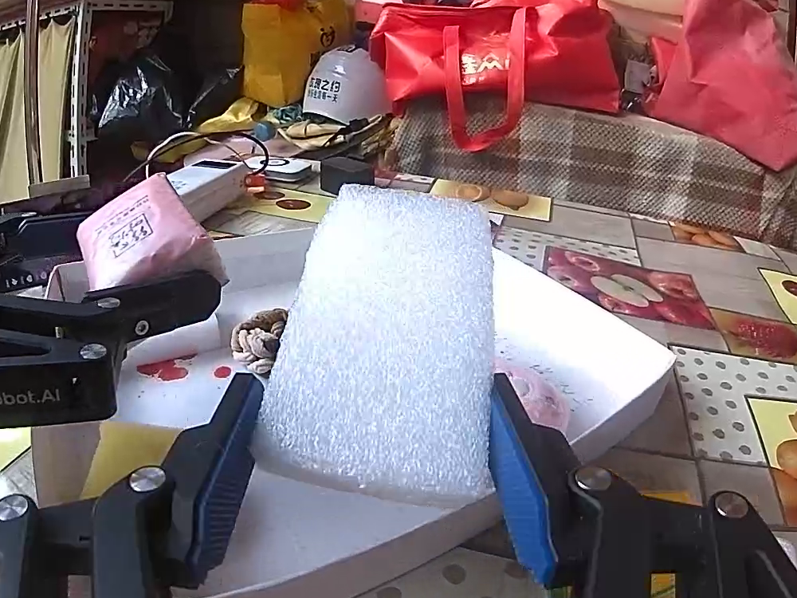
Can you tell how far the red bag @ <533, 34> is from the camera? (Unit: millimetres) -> Relative to the camera, the red bag @ <533, 34> sits at a depth of 649 millimetres.
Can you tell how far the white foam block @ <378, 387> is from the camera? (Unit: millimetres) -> Relative to the camera, the white foam block @ <378, 387> sits at a depth of 111 millimetres.
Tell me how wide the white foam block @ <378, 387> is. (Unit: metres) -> The span of the white foam block @ <378, 387> from edge to edge is 0.051 metres.
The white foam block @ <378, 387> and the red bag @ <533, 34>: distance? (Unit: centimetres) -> The distance of the white foam block @ <378, 387> from the red bag @ <533, 34> is about 69.1 centimetres.
